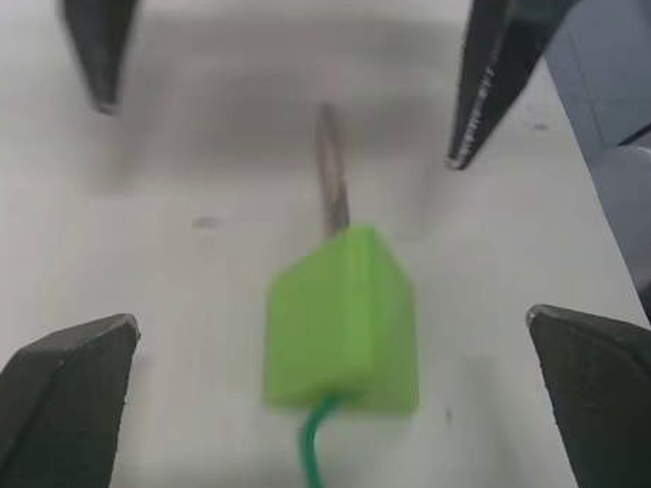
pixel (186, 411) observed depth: 107 mm.
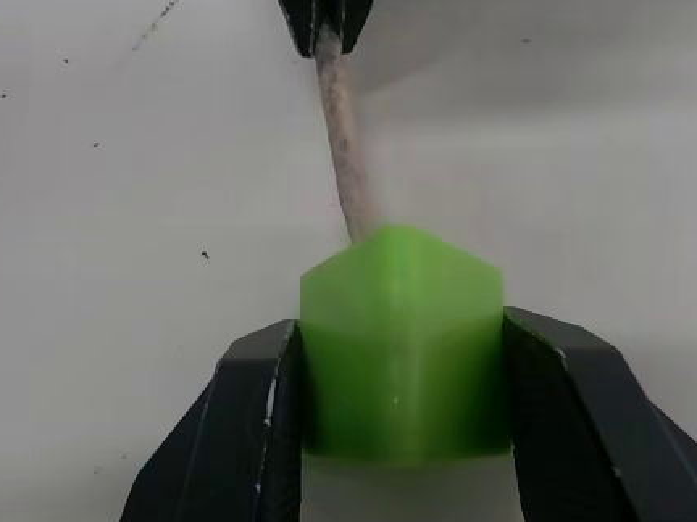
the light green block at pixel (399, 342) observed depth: 78 mm.
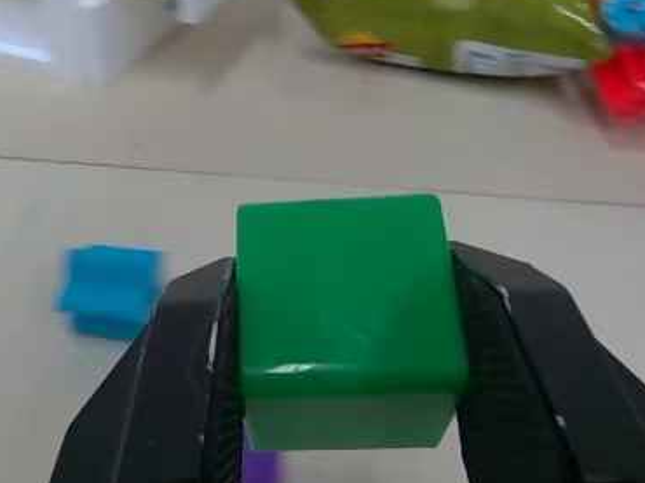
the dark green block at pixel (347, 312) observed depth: 87 mm.
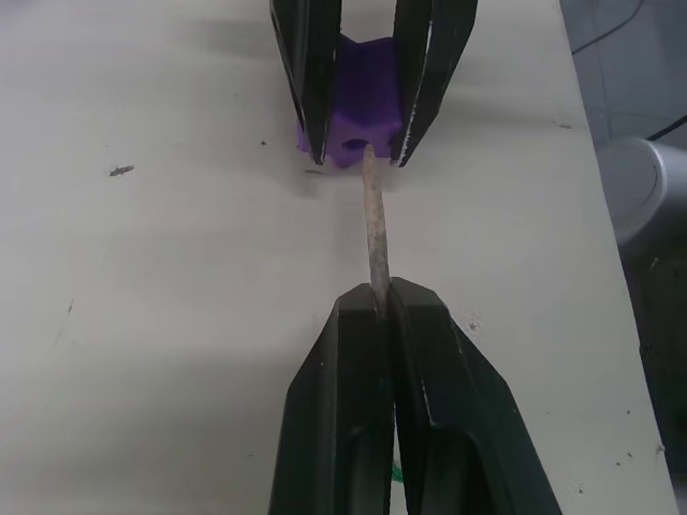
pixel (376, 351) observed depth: 68 mm.
